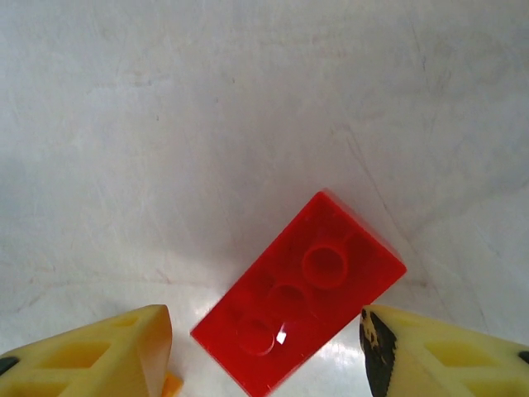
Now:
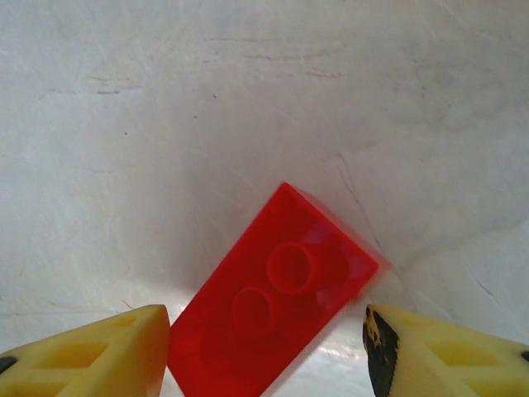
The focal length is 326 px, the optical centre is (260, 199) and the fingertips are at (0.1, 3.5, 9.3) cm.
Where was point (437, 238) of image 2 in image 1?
[445, 202]
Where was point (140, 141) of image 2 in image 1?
[170, 125]
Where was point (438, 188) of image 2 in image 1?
[443, 153]
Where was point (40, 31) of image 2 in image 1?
[87, 35]
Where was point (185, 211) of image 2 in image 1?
[210, 185]
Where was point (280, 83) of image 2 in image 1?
[292, 65]
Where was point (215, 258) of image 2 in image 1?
[237, 228]
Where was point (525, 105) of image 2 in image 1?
[525, 68]
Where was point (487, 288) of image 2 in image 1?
[496, 250]
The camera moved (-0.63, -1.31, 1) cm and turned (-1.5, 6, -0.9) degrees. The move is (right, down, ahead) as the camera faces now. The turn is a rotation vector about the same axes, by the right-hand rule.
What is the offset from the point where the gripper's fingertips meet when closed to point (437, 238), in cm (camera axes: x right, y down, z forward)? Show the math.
Same point in image 1: (445, 202)
Lens distortion: small
Corrected for the turn = (445, 202) rotated by (1.5, -6, 0.9) degrees = (402, 196)
Parallax in y = 196 - 238 = -42 px
Pixels from centre = 196 - 199 = -3 px
Depth = (focal length * move down - pixels from centre * move ahead) / parallax = (326 * (-1.31) - (-3) * 1) / (-42) = (-427.06 - (-3)) / (-42) = -424.06 / (-42) = 10.1 cm
Right of the camera = (x - centre x) * depth / focal length = (437 - 260) * 10.1 / 326 = 5.5 cm
Down from the camera = (y - centre y) * depth / focal length = (238 - 199) * 10.1 / 326 = 1.2 cm
From the fingertips = (right, down, depth) - fingertips = (5.5, 1.2, 10.1) - (0.1, 3.5, 9.3) = (5.4, -2.3, 0.8) cm
Between the fingers? no
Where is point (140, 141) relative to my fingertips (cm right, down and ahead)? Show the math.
Same point in image 1: (170, 125)
Lens distortion: small
Corrected for the turn = (170, 125) rotated by (1.5, -6, 0.9) degrees = (133, 111)
Parallax in y = 111 - 141 = -30 px
Pixels from centre = 111 - 199 = -88 px
Depth = (focal length * move down - pixels from centre * move ahead) / parallax = (326 * (-1.31) - (-88) * 1) / (-30) = (-427.06 - (-88)) / (-30) = -339.06 / (-30) = 11.3 cm
Right of the camera = (x - centre x) * depth / focal length = (140 - 260) * 11.3 / 326 = -4.2 cm
Down from the camera = (y - centre y) * depth / focal length = (141 - 199) * 11.3 / 326 = -2.0 cm
From the fingertips = (right, down, depth) - fingertips = (-4.2, -2.0, 11.3) - (0.1, 3.5, 9.3) = (-4.3, -5.5, 2.0) cm
Between the fingers? no
